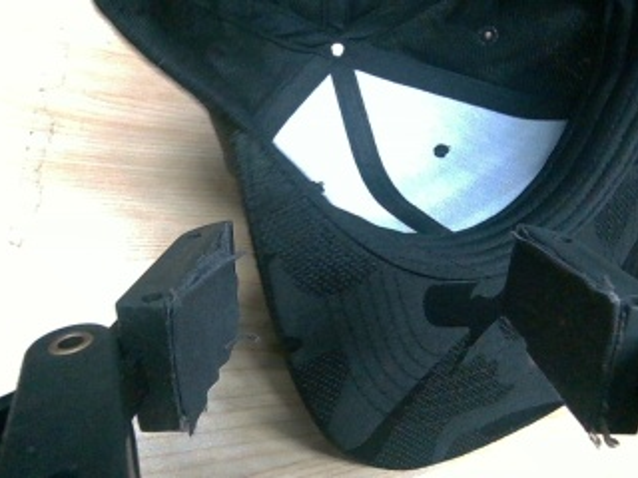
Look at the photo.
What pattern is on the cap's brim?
A dark camouflage-like pattern

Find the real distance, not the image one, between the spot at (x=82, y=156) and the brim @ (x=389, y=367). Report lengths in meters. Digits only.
0.162

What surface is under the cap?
The cap is on a light wooden surface.

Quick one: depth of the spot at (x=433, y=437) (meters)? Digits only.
0.140

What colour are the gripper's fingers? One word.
Black

